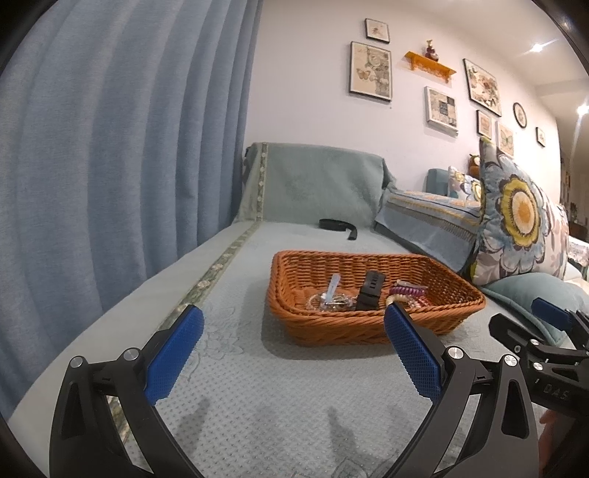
Q1. From the camera's point of view, which is nearer: the spot at <164, 405> or the blue curtain at <110, 147>?
A1. the spot at <164, 405>

Q2. whats closer to the camera the spot at <249, 253> or the spot at <294, 204>
A2. the spot at <249, 253>

Q3. Work out how far the spot at <347, 97> is from the camera's viewpoint. Give it in centimetres. Round it.
A3. 123 cm

Q4. depth from camera for the spot at <192, 111>
Give it in centimetres. Round it.
A4. 60 cm

Q5. Quick one: depth of the spot at <456, 155>, in centimetres? Round it.
A5. 130 cm

Q6. How far does the spot at <101, 263> lie from the point of view of this shot, in centimetres? Round it.
A6. 33 cm

